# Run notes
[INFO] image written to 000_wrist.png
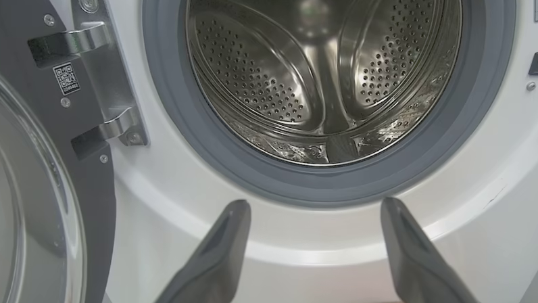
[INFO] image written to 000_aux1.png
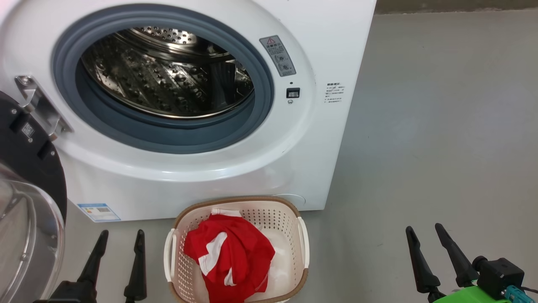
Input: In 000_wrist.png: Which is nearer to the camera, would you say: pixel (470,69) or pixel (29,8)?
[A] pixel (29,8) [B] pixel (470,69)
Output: [A]
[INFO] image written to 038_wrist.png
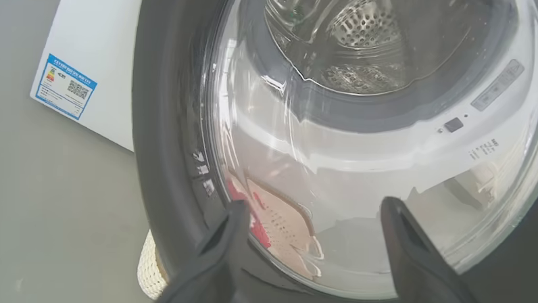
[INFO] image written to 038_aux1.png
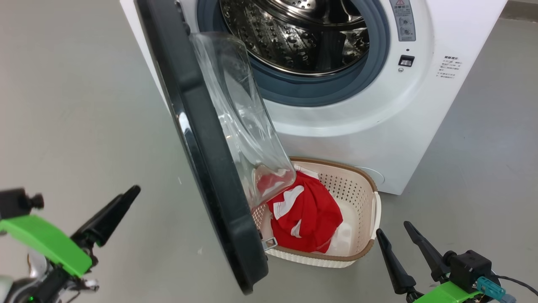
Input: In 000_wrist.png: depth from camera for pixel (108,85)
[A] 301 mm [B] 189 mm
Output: [A]
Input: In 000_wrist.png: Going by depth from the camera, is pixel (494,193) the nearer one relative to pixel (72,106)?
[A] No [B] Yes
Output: [A]
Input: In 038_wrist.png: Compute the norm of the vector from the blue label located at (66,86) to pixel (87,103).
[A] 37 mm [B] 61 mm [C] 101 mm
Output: [A]
